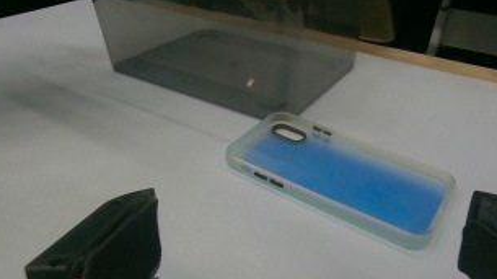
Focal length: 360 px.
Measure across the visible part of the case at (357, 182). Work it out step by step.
True size ≈ 15.3 cm
Edge pixels: (245, 135), (439, 216)
Apparent size = √((439 − 245)² + (216 − 135)²) = 210 px
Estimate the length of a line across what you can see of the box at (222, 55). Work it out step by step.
True size ≈ 25.2 cm
Edge pixels: (109, 55), (354, 55)
Apparent size = 354 − 109 = 245 px
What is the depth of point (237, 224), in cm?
21.3
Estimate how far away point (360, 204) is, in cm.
22.3
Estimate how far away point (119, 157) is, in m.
0.262
